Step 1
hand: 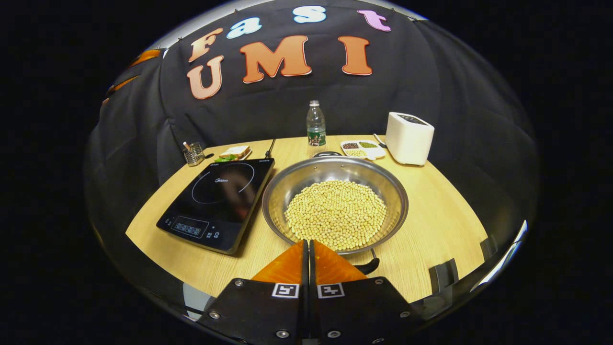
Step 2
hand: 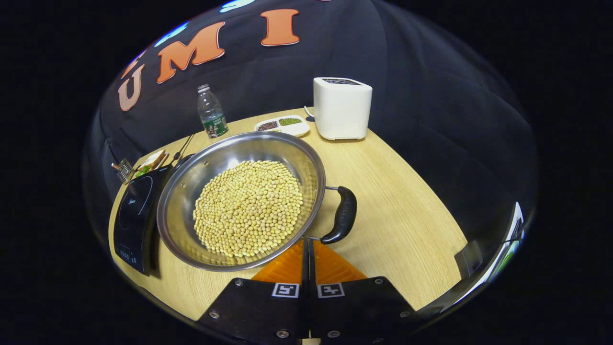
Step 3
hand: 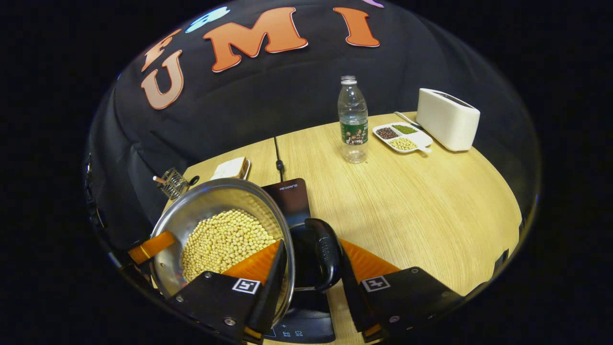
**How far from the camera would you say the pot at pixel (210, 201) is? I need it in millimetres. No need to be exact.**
208 millimetres

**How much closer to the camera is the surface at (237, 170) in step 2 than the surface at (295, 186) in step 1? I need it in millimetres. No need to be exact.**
62 millimetres

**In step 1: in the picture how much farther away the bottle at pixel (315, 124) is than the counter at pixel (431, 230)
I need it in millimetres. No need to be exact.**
222 millimetres

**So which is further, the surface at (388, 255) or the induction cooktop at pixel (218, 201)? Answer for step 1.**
The induction cooktop at pixel (218, 201)

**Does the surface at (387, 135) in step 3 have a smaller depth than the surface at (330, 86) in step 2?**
No

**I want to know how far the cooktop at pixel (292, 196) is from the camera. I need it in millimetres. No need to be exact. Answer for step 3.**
237 millimetres

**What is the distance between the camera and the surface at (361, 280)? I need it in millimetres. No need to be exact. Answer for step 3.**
66 millimetres

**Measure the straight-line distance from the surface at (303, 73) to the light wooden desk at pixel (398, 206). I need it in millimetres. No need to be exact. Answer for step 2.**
640 millimetres

